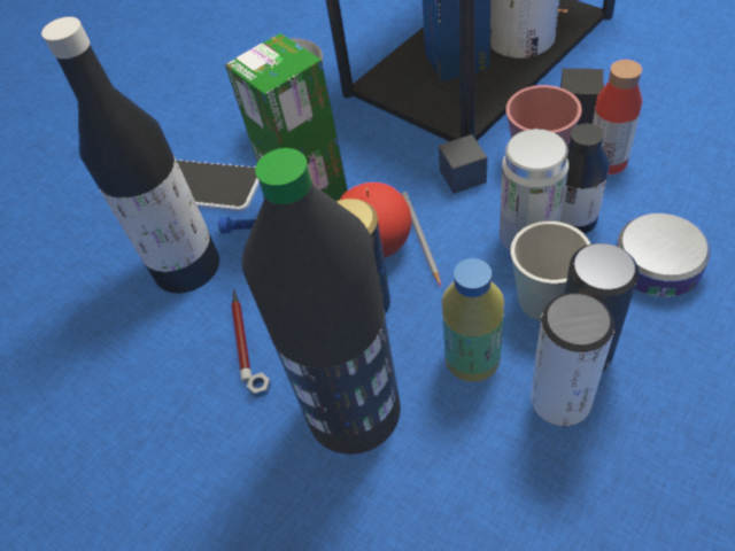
Input: Report the depth value at pixel [348, 409]. I need it in centimetres. Leave out the unit.
Output: 55.1
Input: whether the can at [570, 357] is farther from the viewer than the cup at [543, 261]
Output: nope
Input: Range to pixel [178, 55]? I need it in centimetres. Leave out the unit.
Output: 103.1
